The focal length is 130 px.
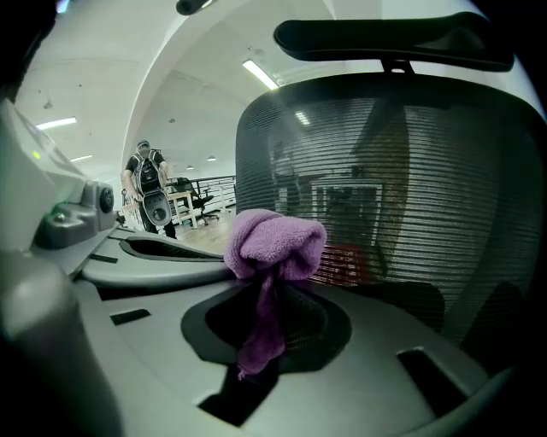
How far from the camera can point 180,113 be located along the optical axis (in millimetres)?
2605

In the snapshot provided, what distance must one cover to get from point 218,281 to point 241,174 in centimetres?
13.4

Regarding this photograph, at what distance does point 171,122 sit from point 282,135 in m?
4.597

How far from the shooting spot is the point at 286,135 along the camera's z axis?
136 mm

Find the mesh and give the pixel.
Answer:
(411, 188)

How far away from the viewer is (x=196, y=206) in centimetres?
271.3

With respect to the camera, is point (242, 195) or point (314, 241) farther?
point (242, 195)

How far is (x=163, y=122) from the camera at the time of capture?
2.557 meters

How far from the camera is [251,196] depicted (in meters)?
0.157

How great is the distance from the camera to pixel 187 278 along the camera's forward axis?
7.7 centimetres

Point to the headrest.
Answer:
(392, 38)

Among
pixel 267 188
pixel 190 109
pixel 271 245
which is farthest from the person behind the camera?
pixel 190 109

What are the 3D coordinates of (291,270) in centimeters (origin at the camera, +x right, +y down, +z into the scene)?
(1.7, 4.3, 9.7)

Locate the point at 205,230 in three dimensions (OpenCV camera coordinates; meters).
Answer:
(-1.259, 0.306, 2.395)

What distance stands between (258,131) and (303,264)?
170mm

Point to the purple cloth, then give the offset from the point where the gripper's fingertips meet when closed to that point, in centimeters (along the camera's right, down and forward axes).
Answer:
(274, 241), offset (1.1, -3.5, -2.0)

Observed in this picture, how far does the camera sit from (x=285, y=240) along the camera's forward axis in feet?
0.284

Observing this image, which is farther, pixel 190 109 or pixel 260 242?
pixel 190 109

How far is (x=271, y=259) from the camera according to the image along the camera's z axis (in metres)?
0.086

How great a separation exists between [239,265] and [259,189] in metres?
0.091
